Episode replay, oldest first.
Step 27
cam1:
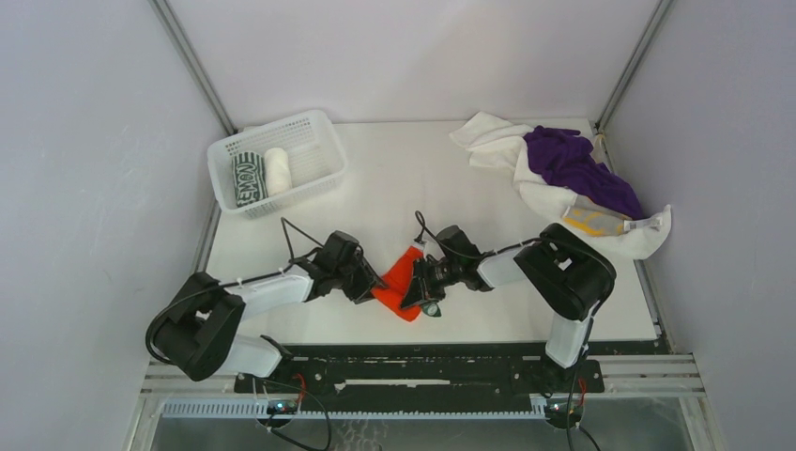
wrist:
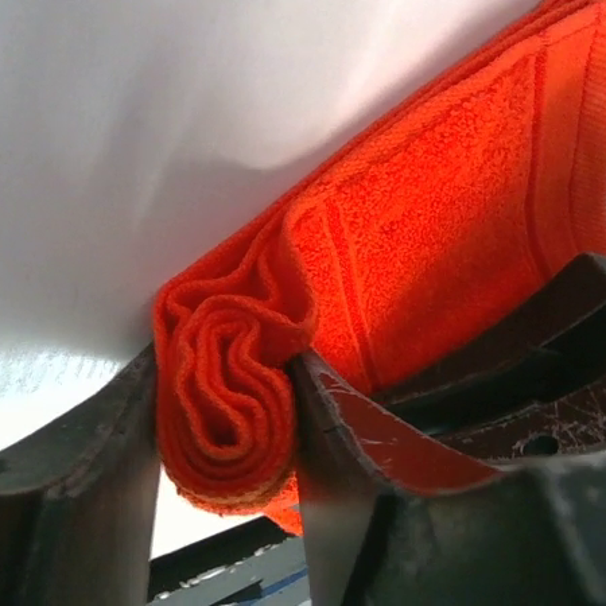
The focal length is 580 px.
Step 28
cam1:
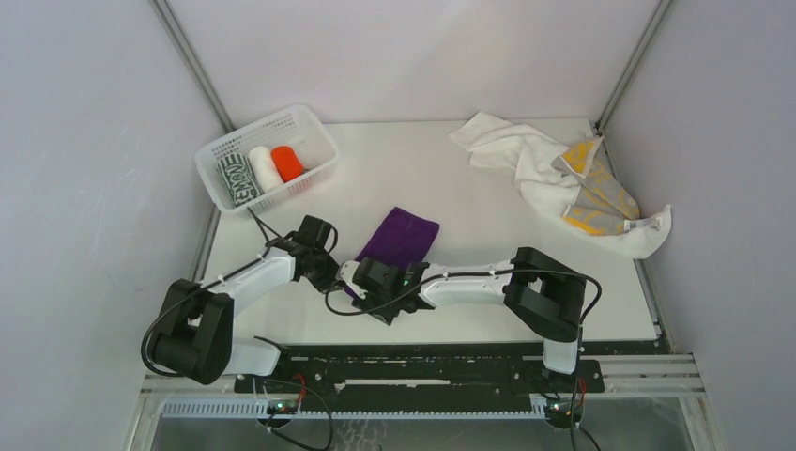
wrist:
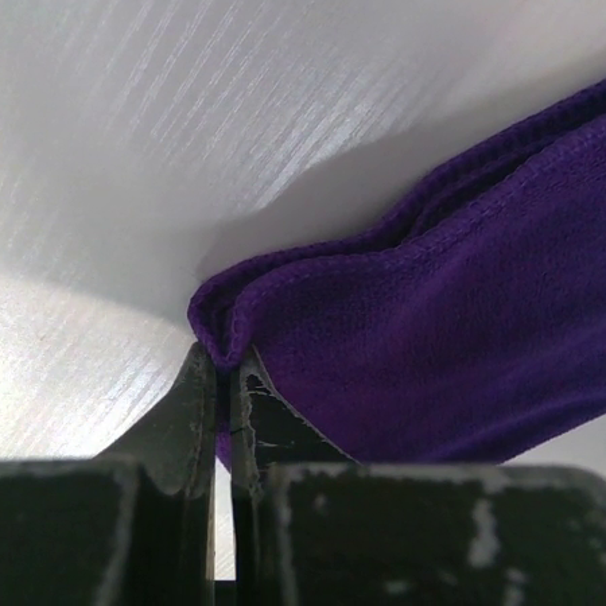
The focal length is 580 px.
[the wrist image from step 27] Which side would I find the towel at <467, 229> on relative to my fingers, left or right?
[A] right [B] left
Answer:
[A] right
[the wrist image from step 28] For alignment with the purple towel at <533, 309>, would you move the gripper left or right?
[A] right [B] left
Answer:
[A] right
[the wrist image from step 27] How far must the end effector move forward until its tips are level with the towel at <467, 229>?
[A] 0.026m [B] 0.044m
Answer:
[B] 0.044m
